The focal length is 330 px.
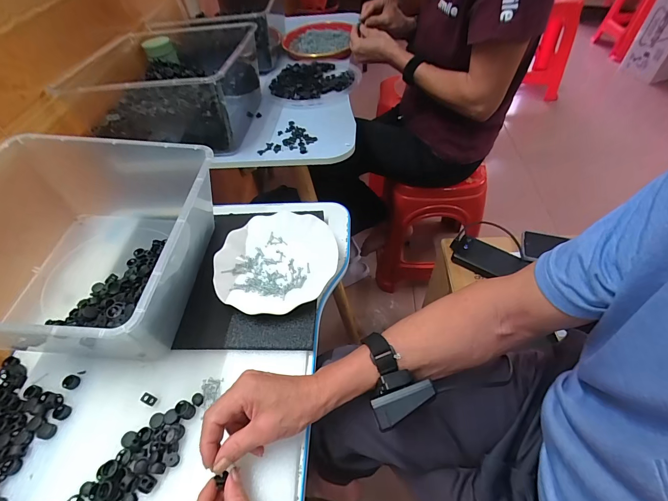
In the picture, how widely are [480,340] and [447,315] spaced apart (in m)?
0.045

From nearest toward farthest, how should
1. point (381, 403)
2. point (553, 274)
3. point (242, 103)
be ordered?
point (553, 274), point (381, 403), point (242, 103)

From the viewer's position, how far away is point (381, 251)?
120.4 cm

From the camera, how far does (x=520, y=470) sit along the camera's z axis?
37.7 cm

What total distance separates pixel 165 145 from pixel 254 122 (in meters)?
0.257

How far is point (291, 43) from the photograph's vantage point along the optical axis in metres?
0.963

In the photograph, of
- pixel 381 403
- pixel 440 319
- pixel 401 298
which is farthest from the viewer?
pixel 401 298

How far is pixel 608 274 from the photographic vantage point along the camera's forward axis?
266mm

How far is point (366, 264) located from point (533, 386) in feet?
2.965

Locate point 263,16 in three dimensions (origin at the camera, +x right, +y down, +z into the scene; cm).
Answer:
(-17.0, -56.2, 78.8)

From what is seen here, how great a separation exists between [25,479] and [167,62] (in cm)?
79.1

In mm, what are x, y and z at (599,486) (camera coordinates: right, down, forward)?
(214, 191, 265)

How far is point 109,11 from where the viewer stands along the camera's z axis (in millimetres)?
714

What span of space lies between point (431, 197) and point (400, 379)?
653 mm

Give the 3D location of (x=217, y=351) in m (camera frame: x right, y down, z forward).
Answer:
(-0.157, 0.136, 0.442)

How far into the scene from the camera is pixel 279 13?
1.084m

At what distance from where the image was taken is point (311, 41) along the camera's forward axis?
0.988 meters

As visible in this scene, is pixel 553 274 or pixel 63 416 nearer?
pixel 553 274

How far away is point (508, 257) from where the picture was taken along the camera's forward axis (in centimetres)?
71.5

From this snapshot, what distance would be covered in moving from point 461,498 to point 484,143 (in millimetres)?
673

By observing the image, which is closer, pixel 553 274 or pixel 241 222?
pixel 553 274

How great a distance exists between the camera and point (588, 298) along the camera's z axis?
0.282 meters

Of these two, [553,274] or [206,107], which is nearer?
[553,274]
